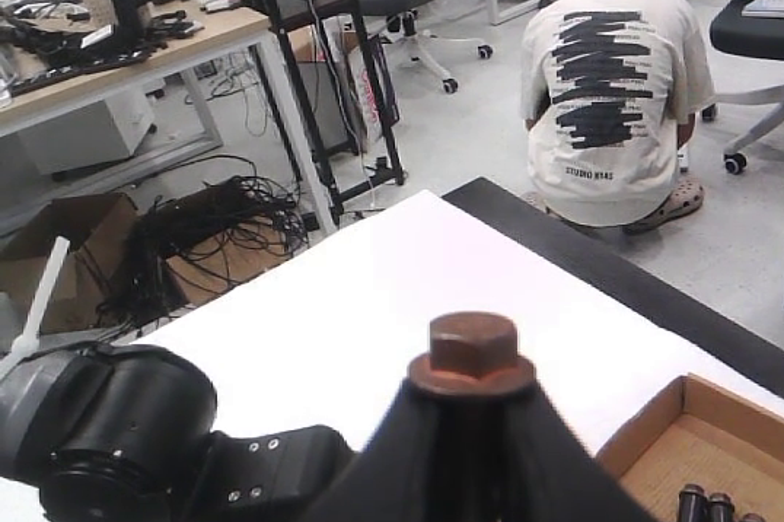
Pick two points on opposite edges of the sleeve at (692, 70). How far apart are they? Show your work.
Real span ≈ 25.7 cm
Edge pixels: (692, 10), (692, 113)
Apparent span = 113 − 10 = 103 px
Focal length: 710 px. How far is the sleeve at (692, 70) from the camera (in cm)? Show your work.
Distance from the camera = focal length × real span / apparent span = 710 × 25.7 / 103 = 177.2 cm
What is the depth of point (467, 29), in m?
3.705
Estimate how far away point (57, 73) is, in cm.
167.5
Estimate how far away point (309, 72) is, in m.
2.549
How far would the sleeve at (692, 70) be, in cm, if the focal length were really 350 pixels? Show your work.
Distance from the camera = focal length × real span / apparent span = 350 × 25.7 / 103 = 87.3 cm
